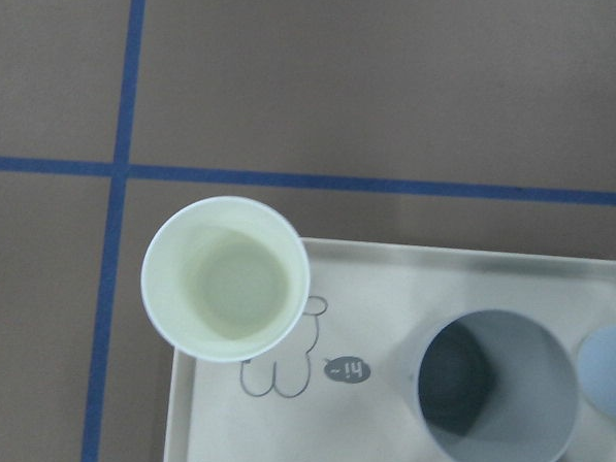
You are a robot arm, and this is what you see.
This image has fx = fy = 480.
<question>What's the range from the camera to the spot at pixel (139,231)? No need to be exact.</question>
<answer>I'd estimate 30 cm.</answer>
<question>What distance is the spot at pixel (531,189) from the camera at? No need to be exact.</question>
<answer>Maybe 33 cm.</answer>
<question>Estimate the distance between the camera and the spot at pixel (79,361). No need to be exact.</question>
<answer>Roughly 29 cm.</answer>
